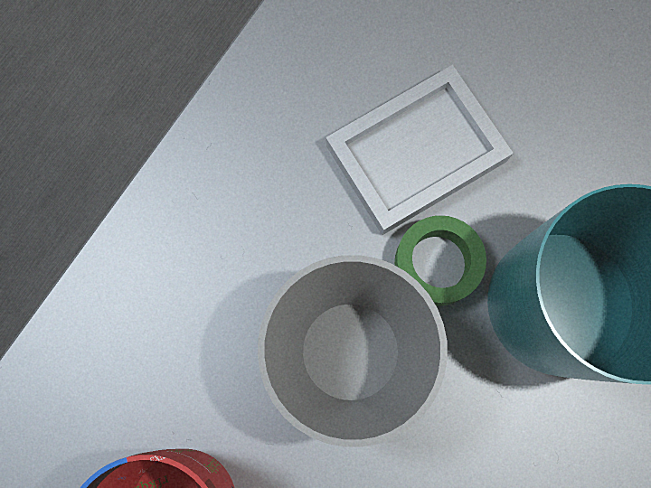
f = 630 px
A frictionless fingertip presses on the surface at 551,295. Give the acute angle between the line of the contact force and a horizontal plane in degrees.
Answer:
90
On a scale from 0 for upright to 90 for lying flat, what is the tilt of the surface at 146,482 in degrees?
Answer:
89
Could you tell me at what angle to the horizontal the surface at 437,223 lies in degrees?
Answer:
0
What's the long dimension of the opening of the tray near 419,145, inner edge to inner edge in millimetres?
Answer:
70
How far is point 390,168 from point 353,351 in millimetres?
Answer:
107
